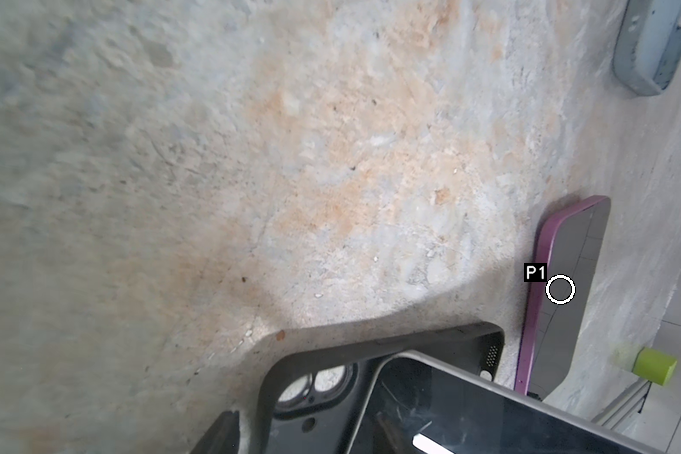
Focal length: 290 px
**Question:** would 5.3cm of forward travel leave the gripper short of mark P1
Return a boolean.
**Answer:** True

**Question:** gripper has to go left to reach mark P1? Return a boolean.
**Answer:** False

